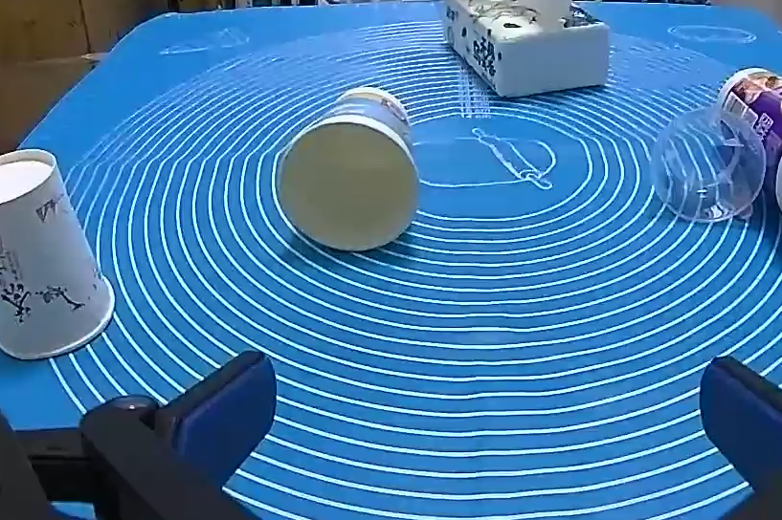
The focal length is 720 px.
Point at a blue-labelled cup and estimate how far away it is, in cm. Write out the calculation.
Location: (352, 168)
Opposite edges: (276, 184), (414, 160)
Apparent span = √((414 − 276)² + (184 − 160)²) = 140 px
True span ≈ 6.8 cm
Depth = focal length × true span ÷ apparent span = 720 × 6.8 ÷ 140 = 35.0 cm
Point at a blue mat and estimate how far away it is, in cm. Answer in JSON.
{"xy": [492, 332], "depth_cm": 30.6}
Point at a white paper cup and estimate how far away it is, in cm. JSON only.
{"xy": [33, 254], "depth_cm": 25.6}
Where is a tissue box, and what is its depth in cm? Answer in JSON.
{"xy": [525, 35], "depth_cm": 48.9}
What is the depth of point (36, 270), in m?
0.259
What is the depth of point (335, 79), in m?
0.538
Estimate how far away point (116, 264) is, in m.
0.335
